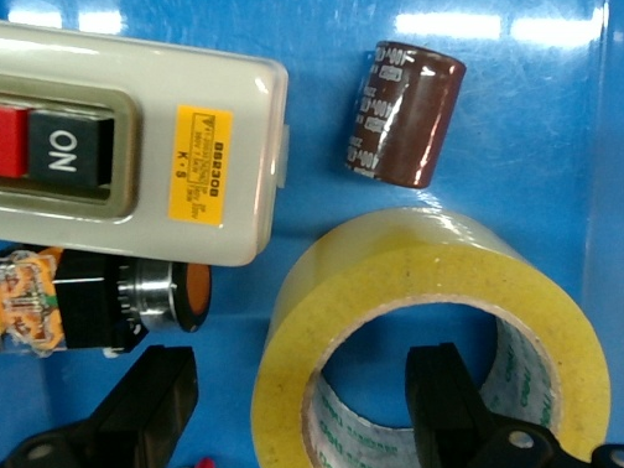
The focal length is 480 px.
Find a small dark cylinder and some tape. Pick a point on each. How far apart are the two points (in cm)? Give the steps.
Small dark cylinder: at (410, 129), depth ≈ 14.7 cm
Tape: at (342, 313), depth ≈ 13.8 cm
Gap across the image ≈ 5.8 cm
Depth gap = 14.7 − 13.8 = 0.9 cm
Distance = √(gap across the image² + depth gap²) = √(5.8² + 0.9²) = 5.9 cm
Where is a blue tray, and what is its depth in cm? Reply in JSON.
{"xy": [303, 10], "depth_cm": 16.4}
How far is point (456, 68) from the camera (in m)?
0.146
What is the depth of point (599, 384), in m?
0.142
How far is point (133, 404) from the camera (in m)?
0.115
